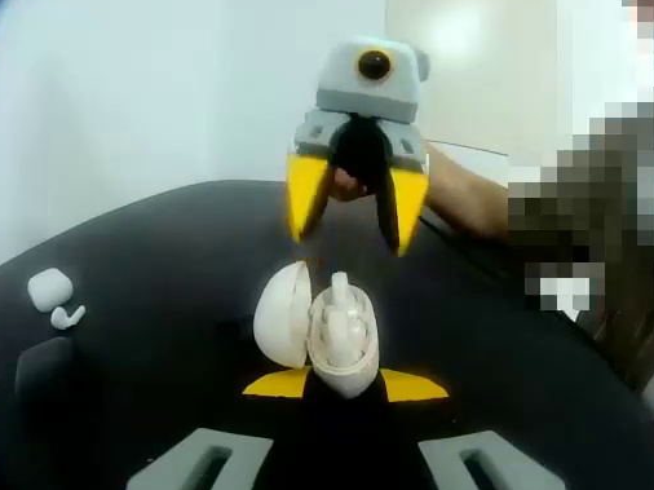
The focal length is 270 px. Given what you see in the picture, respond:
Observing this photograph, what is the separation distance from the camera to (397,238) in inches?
4.58

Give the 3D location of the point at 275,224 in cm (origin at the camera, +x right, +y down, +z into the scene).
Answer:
(-6.7, -2.7, 35.5)

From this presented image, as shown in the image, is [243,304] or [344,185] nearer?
[243,304]

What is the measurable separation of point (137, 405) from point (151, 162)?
629 mm

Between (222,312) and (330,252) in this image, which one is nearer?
(222,312)

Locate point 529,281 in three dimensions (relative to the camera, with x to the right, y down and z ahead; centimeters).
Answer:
(19.7, 3.6, 21.3)

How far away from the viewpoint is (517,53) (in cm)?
50.2

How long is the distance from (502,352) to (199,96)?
84.9cm

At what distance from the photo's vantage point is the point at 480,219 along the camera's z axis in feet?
0.93

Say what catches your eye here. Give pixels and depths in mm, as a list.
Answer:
- white egg-shaped charging case [347, 353]: 90 mm
- black table [157, 353]: 122 mm
- white earphone [340, 298]: 98 mm

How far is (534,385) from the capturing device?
0.10 meters

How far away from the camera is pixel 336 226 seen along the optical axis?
35.5 centimetres

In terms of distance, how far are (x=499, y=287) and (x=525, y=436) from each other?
15.4cm

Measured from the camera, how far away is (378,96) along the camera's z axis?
0.17 meters

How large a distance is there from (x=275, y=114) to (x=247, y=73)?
0.548 feet

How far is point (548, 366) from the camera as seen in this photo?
0.11 meters

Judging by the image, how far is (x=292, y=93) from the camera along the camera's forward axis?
2.234ft

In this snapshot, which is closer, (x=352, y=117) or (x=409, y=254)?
(x=352, y=117)
